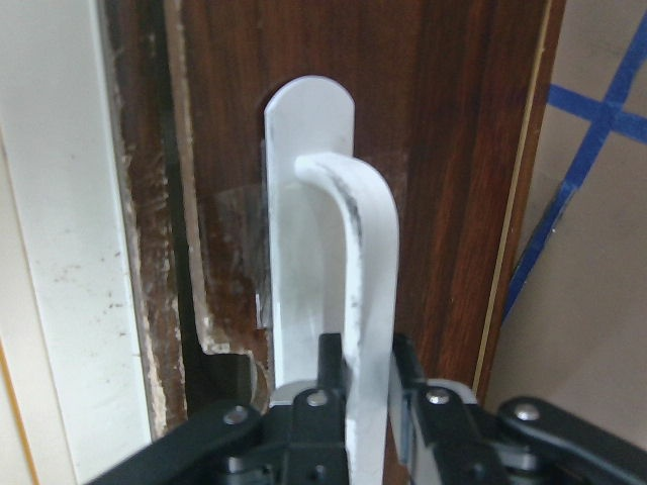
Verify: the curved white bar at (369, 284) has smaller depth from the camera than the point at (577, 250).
yes
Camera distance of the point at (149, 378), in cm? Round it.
Estimated at 16 cm.
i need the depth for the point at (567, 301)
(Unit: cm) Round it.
25 cm or so.
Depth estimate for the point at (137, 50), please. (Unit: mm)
Somewhere near 126 mm.
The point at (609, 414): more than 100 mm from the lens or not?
yes
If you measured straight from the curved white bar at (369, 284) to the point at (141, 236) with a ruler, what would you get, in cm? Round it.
Around 7 cm, point to point.
